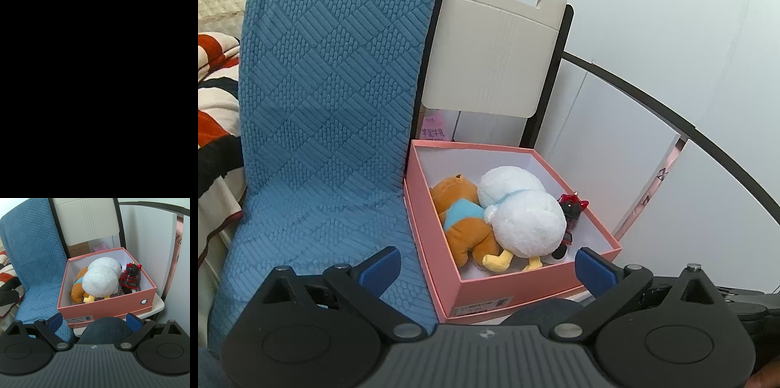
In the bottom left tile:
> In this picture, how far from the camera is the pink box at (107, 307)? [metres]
0.320
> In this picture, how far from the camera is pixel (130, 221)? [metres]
0.584
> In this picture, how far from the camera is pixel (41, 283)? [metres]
0.635
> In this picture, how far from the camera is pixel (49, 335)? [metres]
0.069
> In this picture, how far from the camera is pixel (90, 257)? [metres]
0.531
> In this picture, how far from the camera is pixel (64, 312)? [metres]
0.318
